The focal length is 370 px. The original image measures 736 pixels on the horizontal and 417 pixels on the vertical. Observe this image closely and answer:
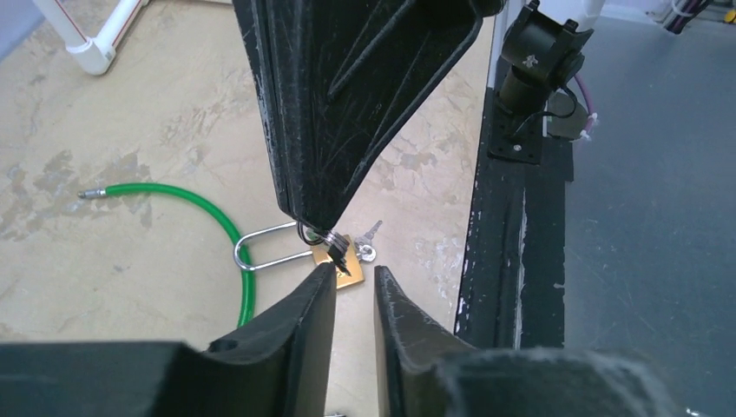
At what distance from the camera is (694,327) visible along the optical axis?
396 millimetres

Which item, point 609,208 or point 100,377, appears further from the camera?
point 609,208

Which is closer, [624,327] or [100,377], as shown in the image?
[100,377]

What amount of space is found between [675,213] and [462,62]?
35.5 cm

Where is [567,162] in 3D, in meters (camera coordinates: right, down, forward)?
(0.255, -0.064, 0.489)

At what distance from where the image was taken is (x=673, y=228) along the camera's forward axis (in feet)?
1.480

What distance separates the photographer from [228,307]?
39.1 cm

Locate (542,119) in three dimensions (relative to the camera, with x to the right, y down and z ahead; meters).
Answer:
(0.236, -0.129, 0.519)

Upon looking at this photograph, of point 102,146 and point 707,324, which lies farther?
point 102,146

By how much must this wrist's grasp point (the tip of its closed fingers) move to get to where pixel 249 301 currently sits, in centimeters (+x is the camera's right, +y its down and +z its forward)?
(-12.1, 6.8, 23.8)

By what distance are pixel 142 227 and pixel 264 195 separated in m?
0.142

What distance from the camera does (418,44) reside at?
11.0cm

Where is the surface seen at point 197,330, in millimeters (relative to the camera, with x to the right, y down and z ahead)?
(-180, 121, 378)

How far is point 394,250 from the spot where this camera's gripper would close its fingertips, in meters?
0.284

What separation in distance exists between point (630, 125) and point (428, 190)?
0.317 m

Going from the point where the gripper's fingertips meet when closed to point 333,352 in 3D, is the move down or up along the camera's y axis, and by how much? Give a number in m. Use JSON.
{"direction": "down", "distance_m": 0.117}

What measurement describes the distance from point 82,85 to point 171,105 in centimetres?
13.7

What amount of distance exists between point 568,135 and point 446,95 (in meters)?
0.177

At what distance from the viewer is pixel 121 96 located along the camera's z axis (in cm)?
52.1

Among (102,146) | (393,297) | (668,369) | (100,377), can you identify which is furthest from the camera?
(102,146)

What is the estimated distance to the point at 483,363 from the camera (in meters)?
0.033

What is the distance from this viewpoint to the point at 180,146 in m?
0.484

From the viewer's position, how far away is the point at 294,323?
0.086 m

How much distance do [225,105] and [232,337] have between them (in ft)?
1.668

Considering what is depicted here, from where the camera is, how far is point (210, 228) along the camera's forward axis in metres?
0.432

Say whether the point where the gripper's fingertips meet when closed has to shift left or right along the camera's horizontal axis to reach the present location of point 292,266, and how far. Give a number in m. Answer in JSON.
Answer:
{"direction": "left", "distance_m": 0.082}

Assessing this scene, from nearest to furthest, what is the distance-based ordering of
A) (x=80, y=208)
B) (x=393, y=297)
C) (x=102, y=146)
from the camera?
(x=393, y=297)
(x=80, y=208)
(x=102, y=146)
